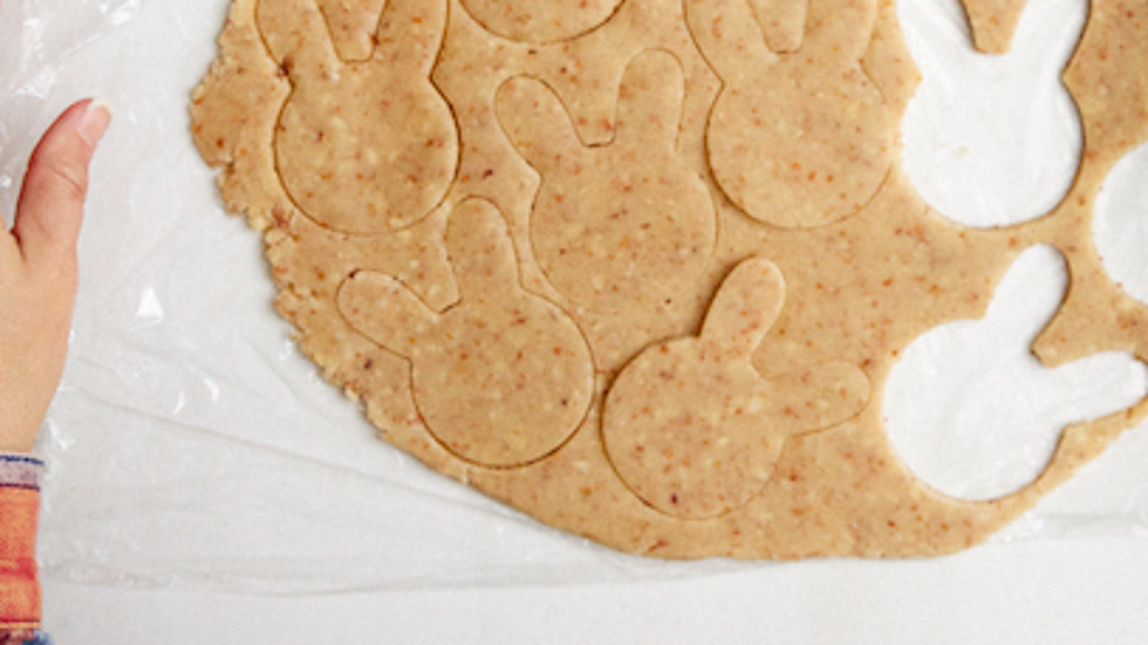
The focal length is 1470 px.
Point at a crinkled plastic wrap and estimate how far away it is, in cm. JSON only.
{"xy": [298, 454], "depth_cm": 45.8}
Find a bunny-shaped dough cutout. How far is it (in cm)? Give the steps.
Pixel: (482, 349)
Edge pixels: (380, 272), (555, 448)
Apparent span = sqrt((555 - 380)**2 + (448 - 272)**2) = 248 px
Actual span ~ 7.7 cm
Depth = focal length * actual span / apparent span = 1470 * 7.7 / 248 = 45.6 cm
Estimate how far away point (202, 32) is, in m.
0.463
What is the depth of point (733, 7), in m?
0.458
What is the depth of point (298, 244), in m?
0.456
